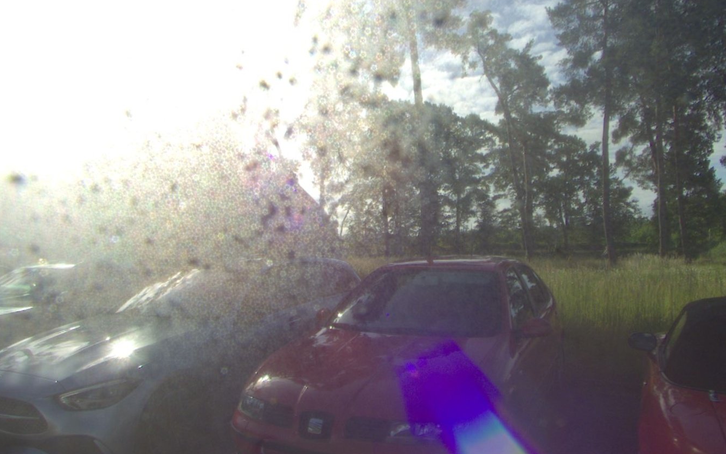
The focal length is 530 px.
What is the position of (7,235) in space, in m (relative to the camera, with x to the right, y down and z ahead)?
(-36.47, 0.86, 53.35)

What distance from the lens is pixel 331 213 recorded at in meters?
56.4

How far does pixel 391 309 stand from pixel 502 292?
1089 mm

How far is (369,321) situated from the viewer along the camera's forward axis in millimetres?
4868

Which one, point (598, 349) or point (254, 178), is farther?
point (254, 178)

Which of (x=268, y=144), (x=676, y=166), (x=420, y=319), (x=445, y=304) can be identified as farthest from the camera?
(x=676, y=166)

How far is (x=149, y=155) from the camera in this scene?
1013 inches

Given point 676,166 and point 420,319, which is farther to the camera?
point 676,166

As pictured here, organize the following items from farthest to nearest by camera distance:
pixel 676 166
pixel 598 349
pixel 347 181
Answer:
pixel 347 181 > pixel 676 166 > pixel 598 349

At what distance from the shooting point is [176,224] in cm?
2750

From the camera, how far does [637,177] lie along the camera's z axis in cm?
5090

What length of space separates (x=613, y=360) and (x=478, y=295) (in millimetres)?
2268

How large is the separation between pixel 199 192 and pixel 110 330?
7.22 m

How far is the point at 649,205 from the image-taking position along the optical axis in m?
45.6

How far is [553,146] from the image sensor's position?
5401 cm

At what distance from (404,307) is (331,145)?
30.3 ft

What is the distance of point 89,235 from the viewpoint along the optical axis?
202 ft

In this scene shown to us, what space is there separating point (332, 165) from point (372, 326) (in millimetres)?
10344

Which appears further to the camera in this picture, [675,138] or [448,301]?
[675,138]

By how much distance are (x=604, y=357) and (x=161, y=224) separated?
912 inches

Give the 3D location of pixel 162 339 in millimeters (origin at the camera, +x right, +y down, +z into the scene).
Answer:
(-1506, 808, 3906)

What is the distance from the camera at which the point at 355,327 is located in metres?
3.96

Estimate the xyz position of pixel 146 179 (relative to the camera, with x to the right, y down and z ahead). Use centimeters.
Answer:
(-1048, -220, 2551)
